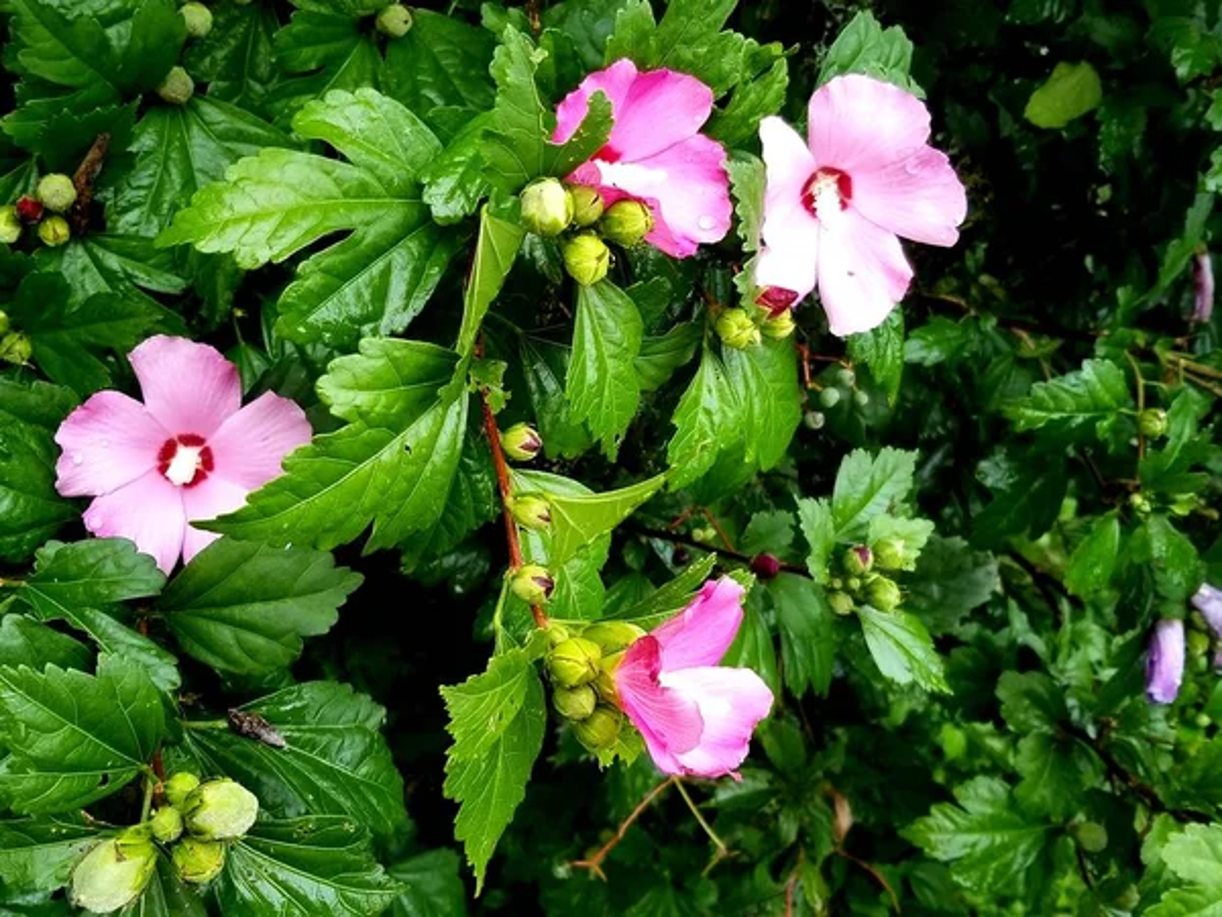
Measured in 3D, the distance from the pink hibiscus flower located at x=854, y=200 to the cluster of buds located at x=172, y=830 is 280 millimeters.
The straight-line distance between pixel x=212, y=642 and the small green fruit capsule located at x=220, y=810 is 85 millimeters.
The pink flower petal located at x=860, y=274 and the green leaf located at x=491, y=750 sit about 188 millimeters from each other.
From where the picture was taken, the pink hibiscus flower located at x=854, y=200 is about 555 millimeters away.
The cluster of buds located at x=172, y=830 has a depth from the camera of 499 millimeters.
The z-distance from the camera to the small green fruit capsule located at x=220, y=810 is 498 millimeters.
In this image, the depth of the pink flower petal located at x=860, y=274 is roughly 551 millimeters.
